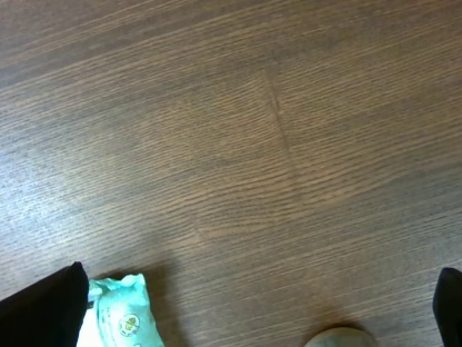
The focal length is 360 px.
I need to know whether the teal packet at (120, 313) is less than 67 mm from the hand's fingertips. Yes or no? -> No.
